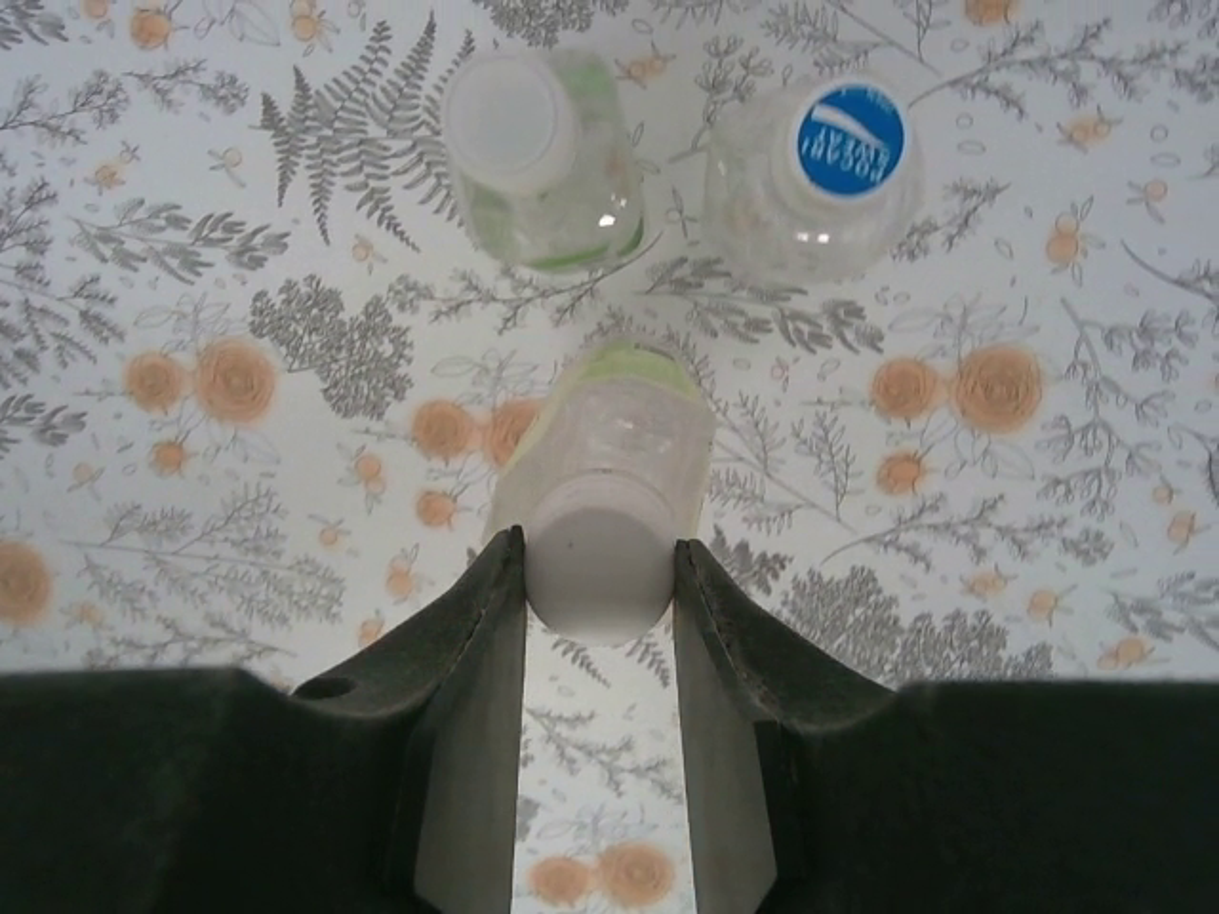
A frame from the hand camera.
(1) I need the width of the white cap seen at <509, 119>. Report lengths in centimeters. Digits only.
Solution: 3.3
(2) Any idea how wide the blue-topped cap seen at <848, 147> is? Report lengths in centimeters. Digits only.
Solution: 2.6
